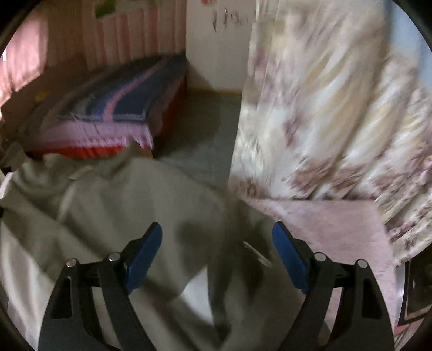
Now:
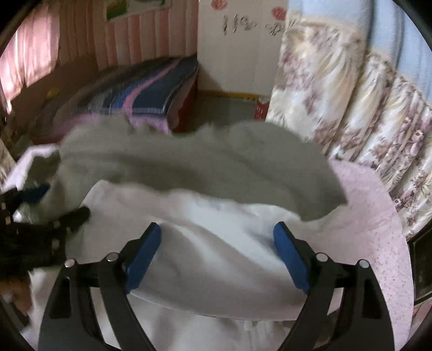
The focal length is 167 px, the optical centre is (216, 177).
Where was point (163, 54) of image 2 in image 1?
[153, 53]
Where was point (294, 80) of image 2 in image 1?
[271, 91]
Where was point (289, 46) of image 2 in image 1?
[262, 43]
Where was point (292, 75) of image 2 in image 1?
[268, 85]
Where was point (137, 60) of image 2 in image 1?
[126, 60]
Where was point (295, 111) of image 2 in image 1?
[272, 136]
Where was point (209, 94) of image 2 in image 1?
[199, 93]
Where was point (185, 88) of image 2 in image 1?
[171, 89]
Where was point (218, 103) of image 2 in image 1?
[208, 102]
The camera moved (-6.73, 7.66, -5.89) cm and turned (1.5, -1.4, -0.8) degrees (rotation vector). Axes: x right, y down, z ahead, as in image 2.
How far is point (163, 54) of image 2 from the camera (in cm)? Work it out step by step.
In image 1: (153, 53)
Lens distortion: too large to triangulate
Depth ≈ 216.4 cm
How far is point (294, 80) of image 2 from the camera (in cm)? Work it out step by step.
In image 1: (271, 91)
Lens distortion: too large to triangulate
Depth ≈ 23.5 cm
